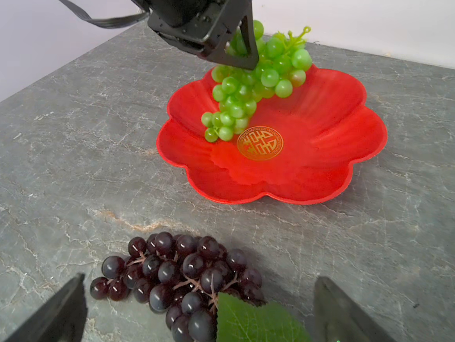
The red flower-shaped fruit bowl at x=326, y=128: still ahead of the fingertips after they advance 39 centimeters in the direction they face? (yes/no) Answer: No.
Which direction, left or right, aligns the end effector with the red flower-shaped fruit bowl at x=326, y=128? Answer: Right.
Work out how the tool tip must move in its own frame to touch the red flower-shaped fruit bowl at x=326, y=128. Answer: Right: 16.5 centimeters; down: 4.6 centimeters; forward: 23.9 centimeters.
